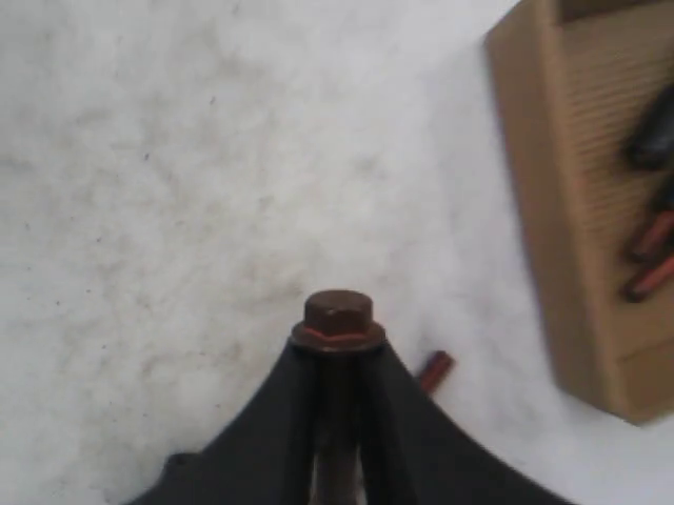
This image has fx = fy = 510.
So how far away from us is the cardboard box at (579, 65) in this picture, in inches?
8.1
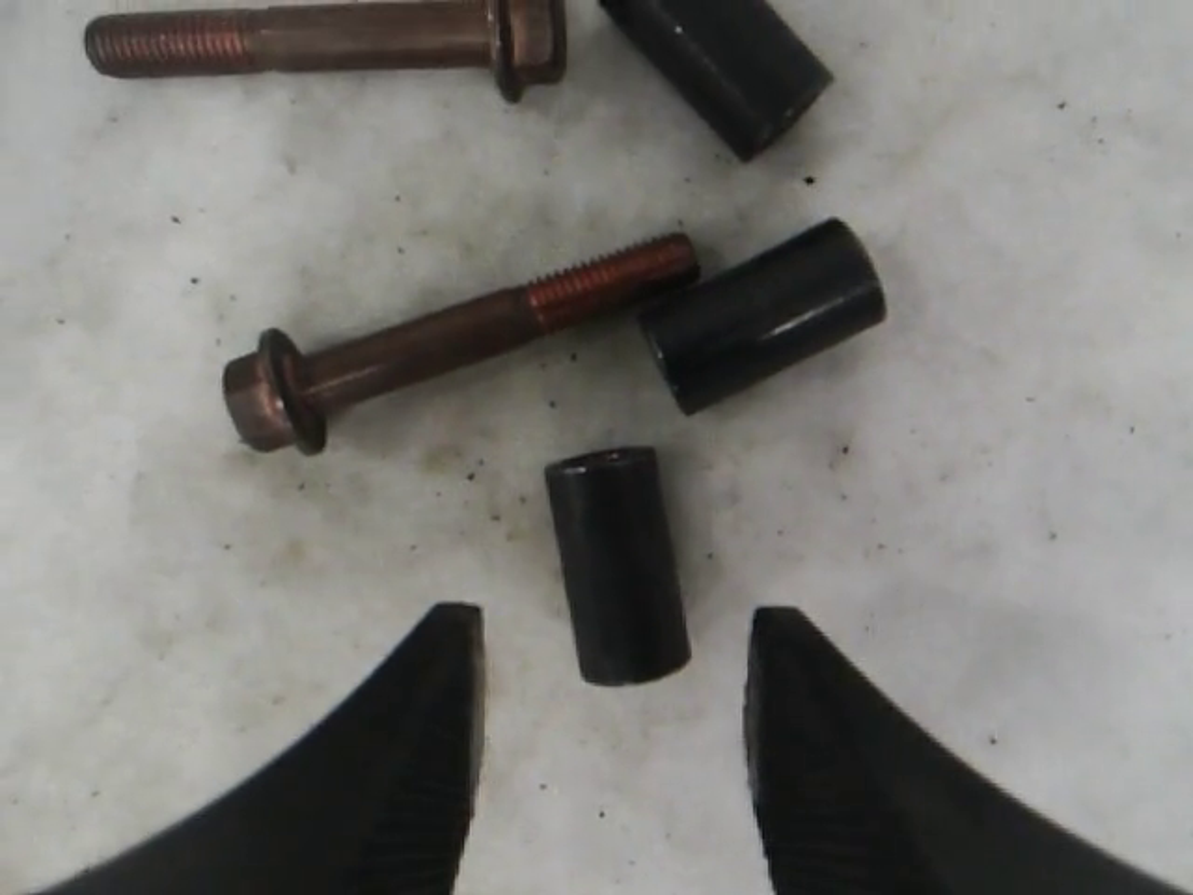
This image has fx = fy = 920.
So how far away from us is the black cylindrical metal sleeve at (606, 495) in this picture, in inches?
5.1
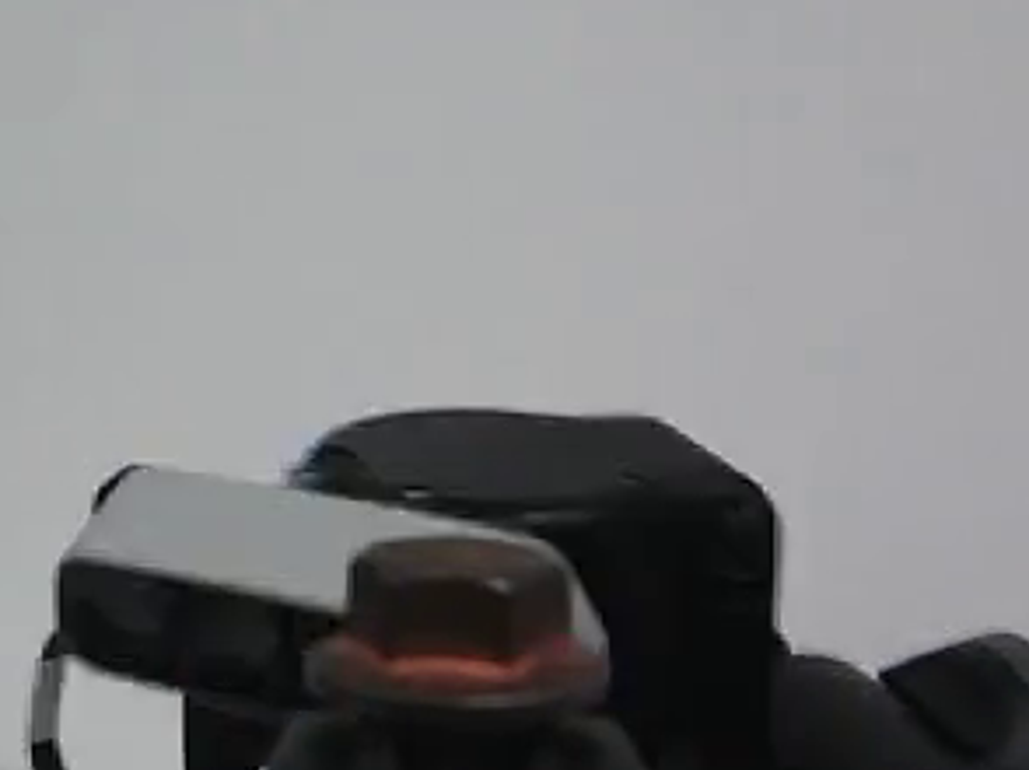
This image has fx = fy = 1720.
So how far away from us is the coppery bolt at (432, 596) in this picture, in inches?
4.2
